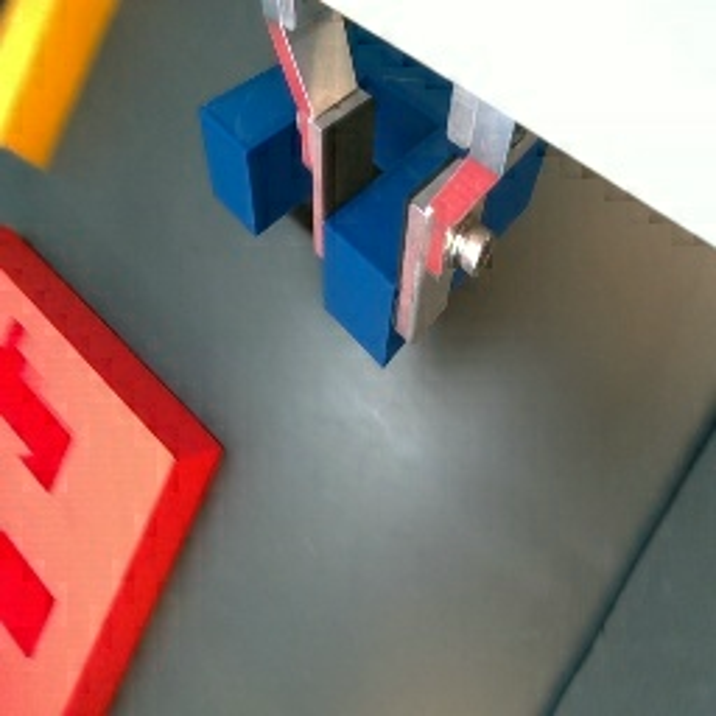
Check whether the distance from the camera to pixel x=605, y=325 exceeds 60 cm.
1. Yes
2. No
2.
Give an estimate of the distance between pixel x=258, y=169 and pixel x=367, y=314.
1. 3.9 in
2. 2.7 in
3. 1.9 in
2.
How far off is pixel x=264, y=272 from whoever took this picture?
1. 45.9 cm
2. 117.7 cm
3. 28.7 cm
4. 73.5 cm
3.
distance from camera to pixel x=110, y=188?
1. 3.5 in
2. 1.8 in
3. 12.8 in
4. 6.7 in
3.
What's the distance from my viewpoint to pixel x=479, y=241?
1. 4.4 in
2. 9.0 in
1.
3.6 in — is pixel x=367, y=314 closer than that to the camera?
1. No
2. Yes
1.
